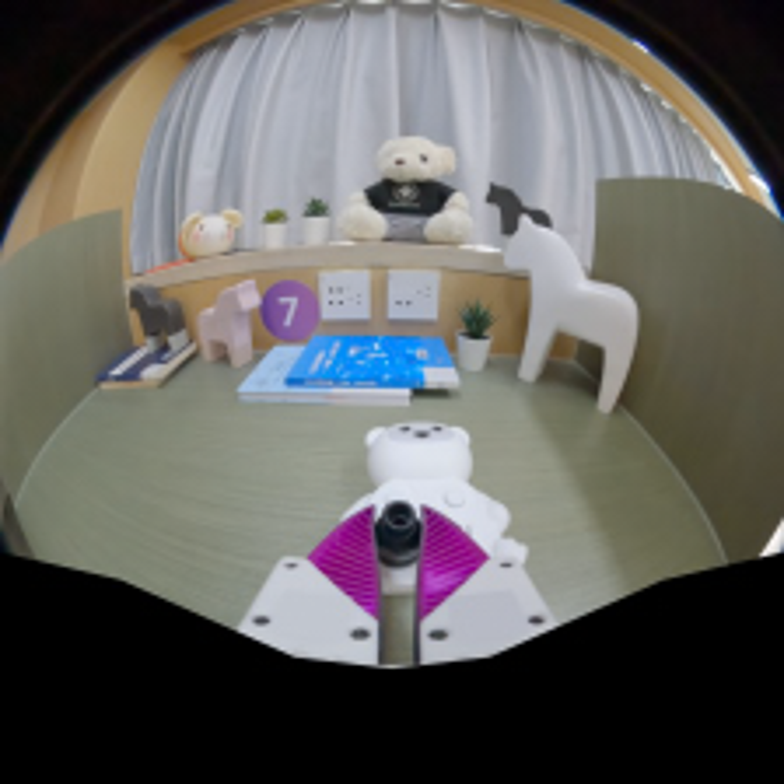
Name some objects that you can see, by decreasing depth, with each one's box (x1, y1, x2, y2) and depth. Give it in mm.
small potted plant: [262, 210, 287, 248], 556 mm
small potted plant: [301, 200, 329, 245], 519 mm
purple round number sign: [259, 280, 318, 343], 515 mm
white wall socket: [318, 270, 371, 322], 498 mm
white wall socket: [388, 270, 441, 322], 496 mm
white plush toy: [178, 210, 245, 259], 486 mm
teddy bear: [340, 136, 472, 245], 484 mm
black horse figurine: [486, 182, 553, 234], 482 mm
small potted plant: [458, 298, 497, 371], 471 mm
white horse figurine: [200, 280, 262, 368], 454 mm
blue book: [287, 336, 458, 388], 443 mm
black horse figurine: [130, 284, 186, 336], 441 mm
light blue book: [238, 346, 410, 406], 412 mm
white horse figurine: [504, 214, 637, 413], 371 mm
white bear figurine: [364, 420, 472, 486], 227 mm
white plush toy: [343, 420, 528, 595], 222 mm

